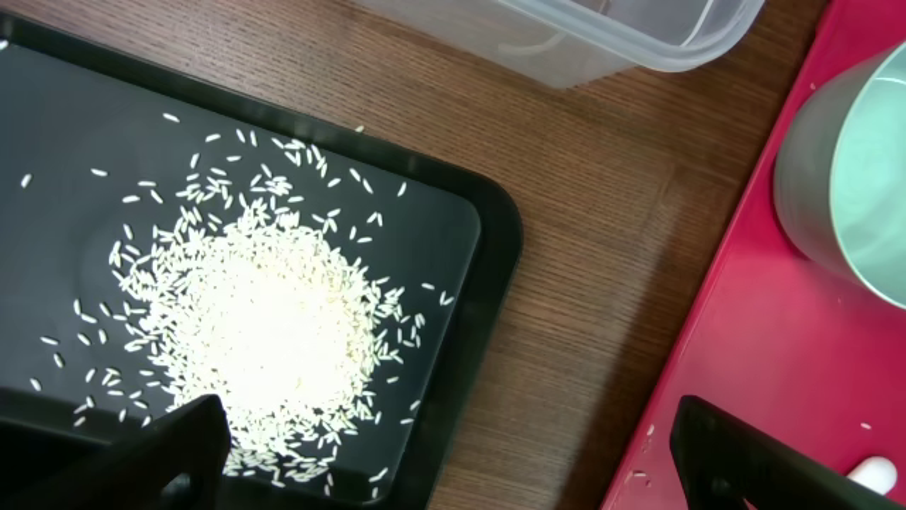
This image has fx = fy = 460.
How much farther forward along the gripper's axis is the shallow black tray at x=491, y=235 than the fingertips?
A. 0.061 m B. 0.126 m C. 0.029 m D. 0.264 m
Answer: B
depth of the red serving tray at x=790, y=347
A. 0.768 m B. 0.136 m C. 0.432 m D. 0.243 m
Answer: D
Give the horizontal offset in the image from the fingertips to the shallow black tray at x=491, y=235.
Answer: 0.018 m right
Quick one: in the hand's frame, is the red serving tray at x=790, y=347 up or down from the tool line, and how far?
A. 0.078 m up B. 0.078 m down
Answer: B
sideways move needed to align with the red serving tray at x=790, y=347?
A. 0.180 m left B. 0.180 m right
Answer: B
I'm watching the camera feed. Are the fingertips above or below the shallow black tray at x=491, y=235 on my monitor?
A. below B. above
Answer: A
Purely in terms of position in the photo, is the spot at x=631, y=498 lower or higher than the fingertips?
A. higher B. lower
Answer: B
